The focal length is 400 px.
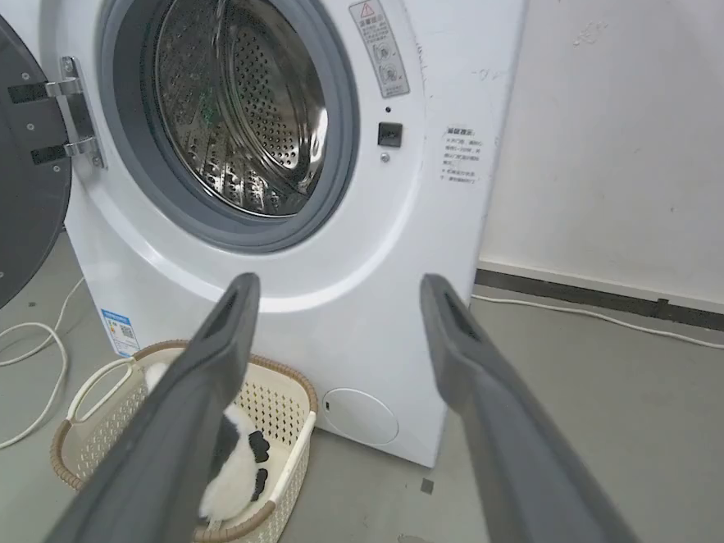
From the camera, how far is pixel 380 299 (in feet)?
1.477

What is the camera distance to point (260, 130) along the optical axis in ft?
2.398

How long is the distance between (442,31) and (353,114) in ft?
0.354

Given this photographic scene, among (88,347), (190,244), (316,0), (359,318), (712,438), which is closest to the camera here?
(316,0)

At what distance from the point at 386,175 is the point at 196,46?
0.352 meters

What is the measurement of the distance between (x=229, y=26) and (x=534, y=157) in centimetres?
61.5

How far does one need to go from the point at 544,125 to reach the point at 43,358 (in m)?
1.099

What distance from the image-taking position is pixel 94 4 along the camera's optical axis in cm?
40.6

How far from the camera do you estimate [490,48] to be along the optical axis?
0.982 feet

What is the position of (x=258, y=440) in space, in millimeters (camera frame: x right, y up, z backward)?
(-135, -220, -519)

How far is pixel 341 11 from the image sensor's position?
1.098 ft

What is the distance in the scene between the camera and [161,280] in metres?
0.568

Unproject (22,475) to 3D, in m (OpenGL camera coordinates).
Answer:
(-0.511, -0.310, -0.556)

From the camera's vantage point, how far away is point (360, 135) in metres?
0.385

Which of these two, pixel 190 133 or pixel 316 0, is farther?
pixel 190 133

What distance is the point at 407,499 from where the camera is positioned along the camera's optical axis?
574 millimetres

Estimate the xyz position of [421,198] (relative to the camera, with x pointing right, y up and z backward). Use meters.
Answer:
(0.054, 0.067, -0.374)

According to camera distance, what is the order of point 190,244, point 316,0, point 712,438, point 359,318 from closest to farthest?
point 316,0 → point 359,318 → point 190,244 → point 712,438

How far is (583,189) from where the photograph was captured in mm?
833

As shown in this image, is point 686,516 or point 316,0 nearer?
point 316,0

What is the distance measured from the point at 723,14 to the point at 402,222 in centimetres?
67.8

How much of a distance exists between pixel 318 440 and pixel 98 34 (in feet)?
2.055
